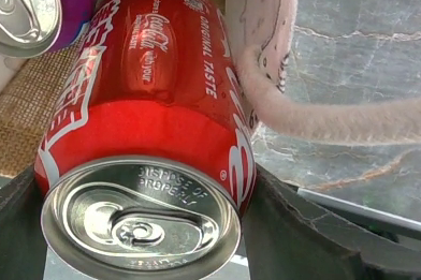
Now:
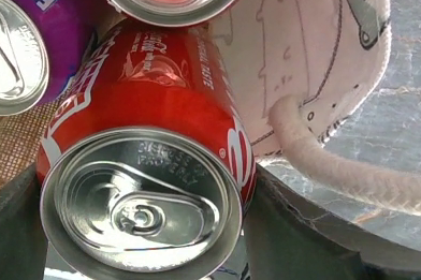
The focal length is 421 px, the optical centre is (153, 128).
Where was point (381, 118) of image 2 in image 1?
[394, 67]
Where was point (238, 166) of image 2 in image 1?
moved
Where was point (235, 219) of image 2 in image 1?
moved
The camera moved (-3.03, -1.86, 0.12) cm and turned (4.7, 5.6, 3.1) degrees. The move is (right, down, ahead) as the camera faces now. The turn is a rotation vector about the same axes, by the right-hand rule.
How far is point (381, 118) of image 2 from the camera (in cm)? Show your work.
Same point in image 1: (394, 67)
Lens distortion: small
Without the rotation = (394, 67) rotated by (-4.7, -5.6, -3.1) degrees = (338, 93)
Parallax in x = 338 - 381 = -43 px
Pixels from centre = 338 - 153 = 185 px
Depth = (focal length × move right - pixels from centre × move ahead) / parallax = (421 × (-3.03) - 185 × 0.12) / (-43) = (-1275.63 - 22.2) / (-43) = -1297.83 / (-43) = 30.2 cm
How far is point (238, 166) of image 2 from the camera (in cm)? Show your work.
Same point in image 1: it moved, so can't triangulate
Depth ≈ 11.2 cm
